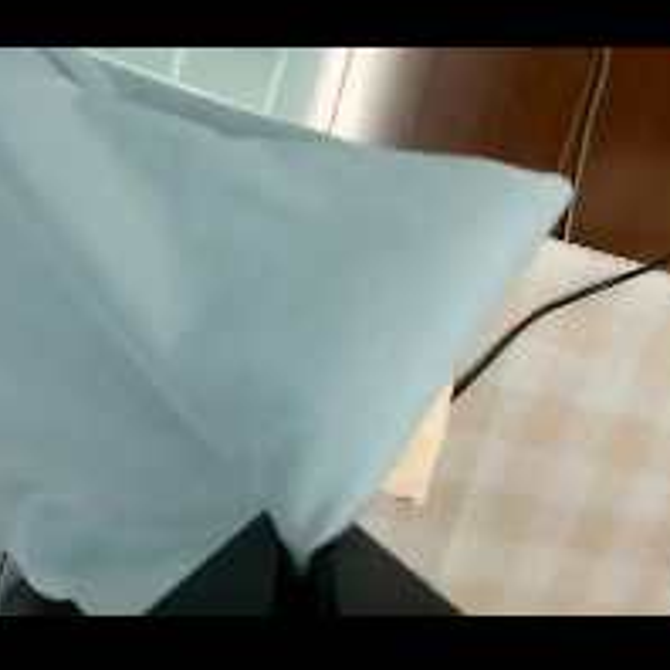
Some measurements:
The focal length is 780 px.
Give the depth of point x=282, y=99 relative to the camera.
Answer:
approx. 45.4 cm
Is point x=587, y=313 nearer the camera than point x=225, y=72 is?
Answer:
no
Quick one: depth of point x=485, y=353?
Answer:
approx. 52.8 cm
distance camera point x=580, y=329
Answer:
approx. 54.9 cm
please estimate depth for point x=248, y=69
Answer:
approx. 44.4 cm
What distance is point x=648, y=302 from the camera at?
Answer:
approx. 56.5 cm
